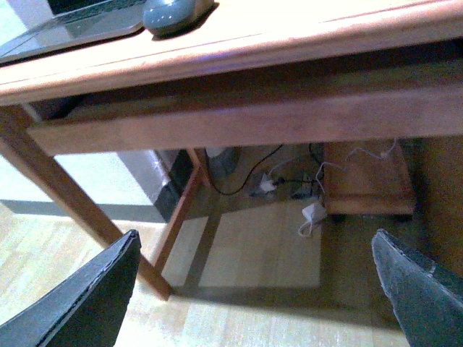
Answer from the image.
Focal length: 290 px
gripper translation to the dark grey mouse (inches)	3 left, then 3 up, then 9 forward
